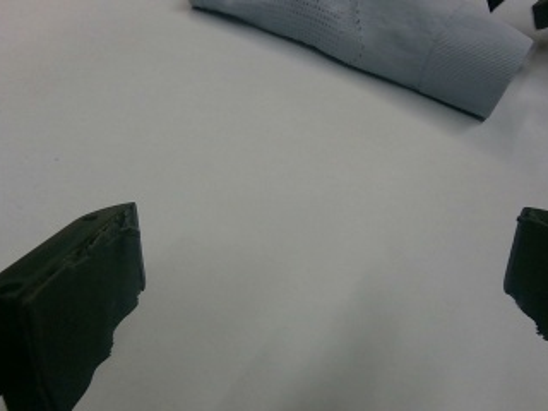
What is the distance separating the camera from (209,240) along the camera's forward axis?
17.6cm

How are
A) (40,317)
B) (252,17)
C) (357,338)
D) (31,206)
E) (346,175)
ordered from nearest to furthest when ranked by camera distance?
(40,317) < (357,338) < (31,206) < (346,175) < (252,17)

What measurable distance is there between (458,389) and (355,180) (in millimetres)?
114

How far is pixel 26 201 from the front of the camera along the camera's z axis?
182 millimetres

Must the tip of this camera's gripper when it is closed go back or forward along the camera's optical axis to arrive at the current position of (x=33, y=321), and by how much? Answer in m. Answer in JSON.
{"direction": "back", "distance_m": 0.055}

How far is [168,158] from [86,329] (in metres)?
0.15

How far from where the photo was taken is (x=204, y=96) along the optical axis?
250mm

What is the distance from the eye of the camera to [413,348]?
0.15 meters

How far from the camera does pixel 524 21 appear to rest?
40.2 cm

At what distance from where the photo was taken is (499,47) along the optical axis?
245 mm

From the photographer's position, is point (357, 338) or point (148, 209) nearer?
point (357, 338)

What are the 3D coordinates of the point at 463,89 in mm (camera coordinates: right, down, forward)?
(133, -81, 254)

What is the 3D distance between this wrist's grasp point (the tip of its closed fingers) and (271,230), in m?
0.07

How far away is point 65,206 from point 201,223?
0.215 ft

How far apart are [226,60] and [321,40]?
77 millimetres

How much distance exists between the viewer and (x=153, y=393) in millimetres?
132

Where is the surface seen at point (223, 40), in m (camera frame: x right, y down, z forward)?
(-0.041, -0.135, 0.303)

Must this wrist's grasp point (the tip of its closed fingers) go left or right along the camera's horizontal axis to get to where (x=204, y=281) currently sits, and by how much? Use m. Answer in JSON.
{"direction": "left", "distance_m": 0.045}

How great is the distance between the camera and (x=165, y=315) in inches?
5.94

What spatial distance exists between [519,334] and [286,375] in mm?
104

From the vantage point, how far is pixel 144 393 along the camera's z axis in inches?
5.19

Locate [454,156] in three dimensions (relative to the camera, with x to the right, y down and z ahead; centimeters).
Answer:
(11.6, -3.1, 23.3)

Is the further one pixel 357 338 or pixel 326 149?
pixel 326 149

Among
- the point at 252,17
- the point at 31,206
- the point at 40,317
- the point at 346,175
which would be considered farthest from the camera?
the point at 252,17

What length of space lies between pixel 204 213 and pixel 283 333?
72 millimetres

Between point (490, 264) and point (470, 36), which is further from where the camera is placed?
point (470, 36)

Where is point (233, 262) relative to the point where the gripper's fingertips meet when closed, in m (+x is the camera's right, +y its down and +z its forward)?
(-0.033, 0.020, 0.058)
